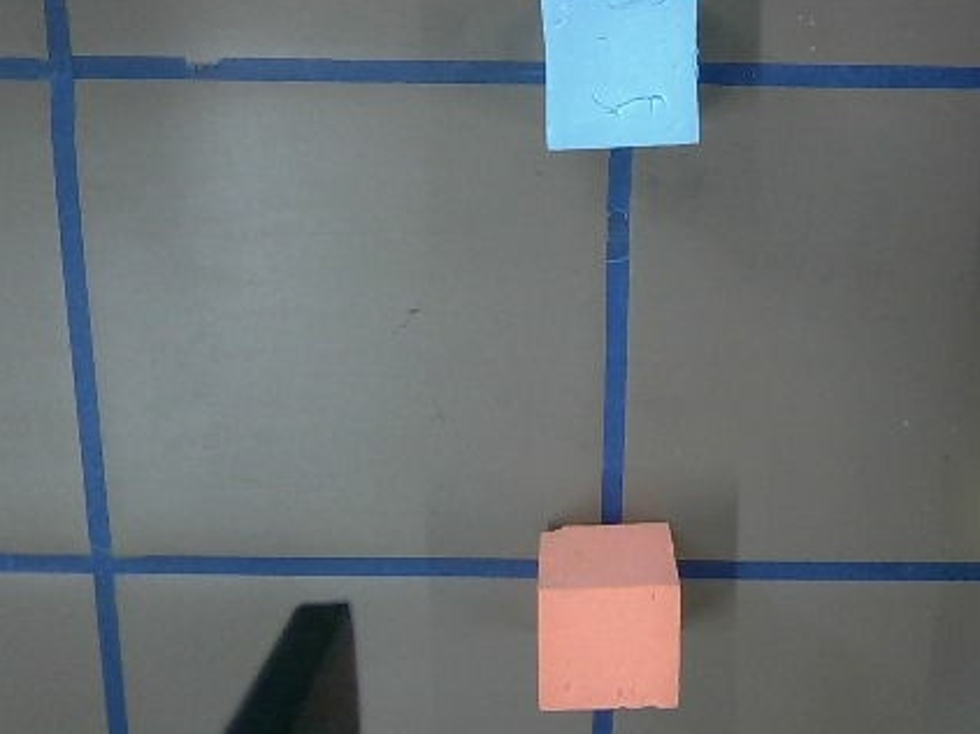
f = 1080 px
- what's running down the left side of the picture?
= a strip of blue tape
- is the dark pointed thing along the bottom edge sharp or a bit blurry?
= a bit blurry
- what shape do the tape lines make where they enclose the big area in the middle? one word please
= rectangle
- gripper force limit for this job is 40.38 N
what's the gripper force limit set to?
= 40.38 N
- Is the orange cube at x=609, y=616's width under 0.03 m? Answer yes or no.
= No
